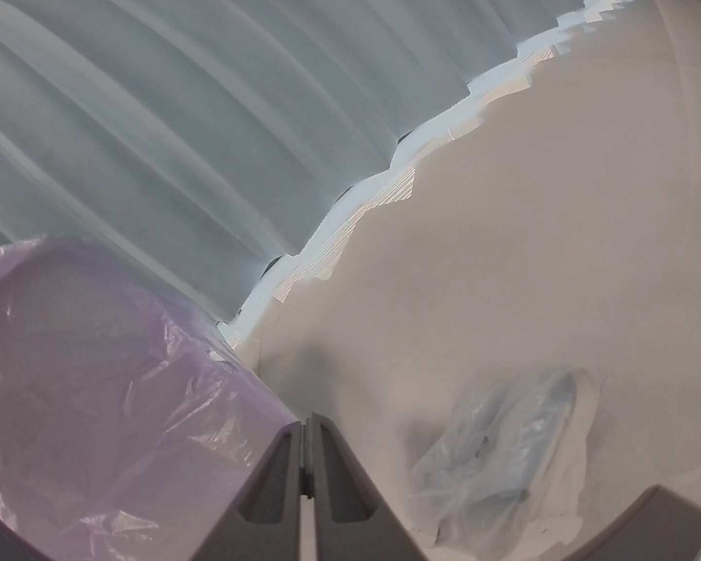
The camera sees pixel (505, 420) at a depth of 11 centimetres.
From the lens, pixel (297, 404) is about 26 centimetres away.
Of pixel (169, 85) and pixel (499, 412), the one farther from the camera is pixel (169, 85).
